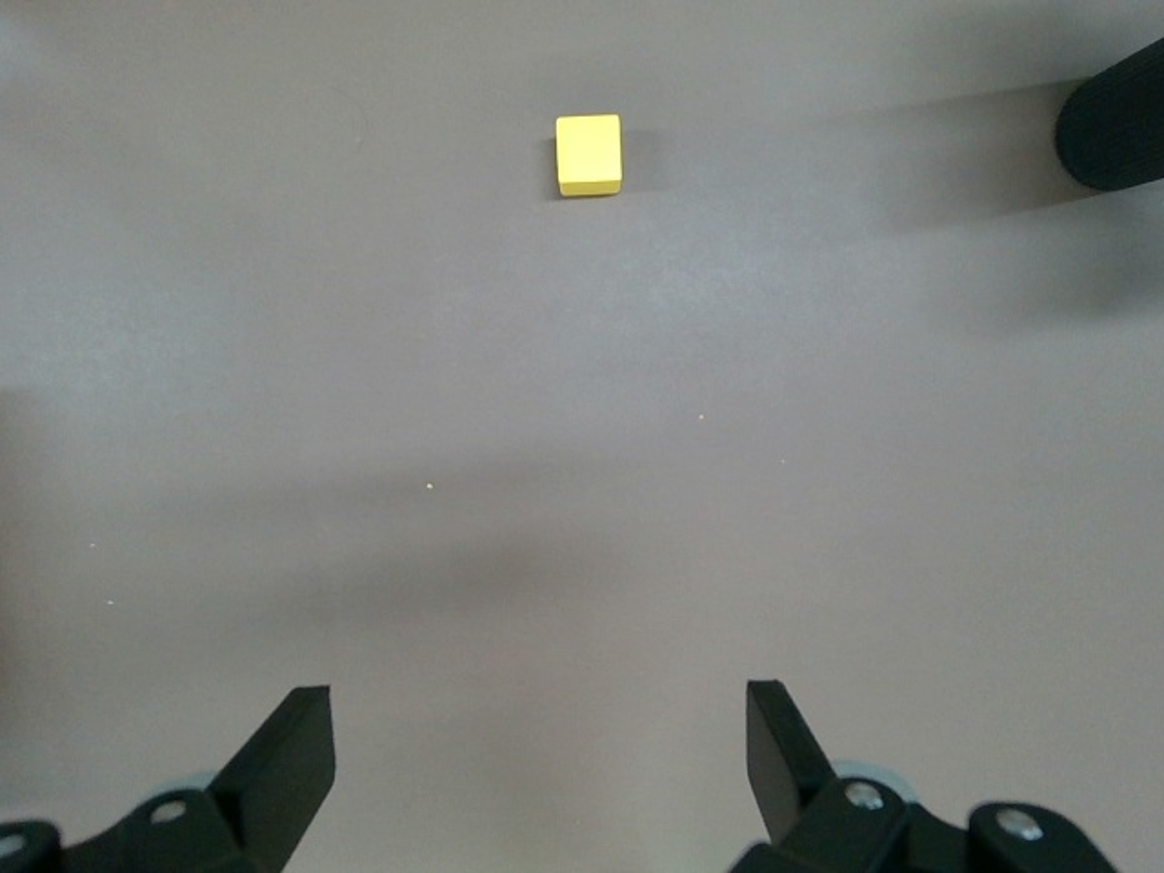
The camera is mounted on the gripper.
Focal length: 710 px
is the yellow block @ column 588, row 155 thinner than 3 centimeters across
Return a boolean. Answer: False
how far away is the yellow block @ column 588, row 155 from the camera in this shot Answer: 54.3 centimeters
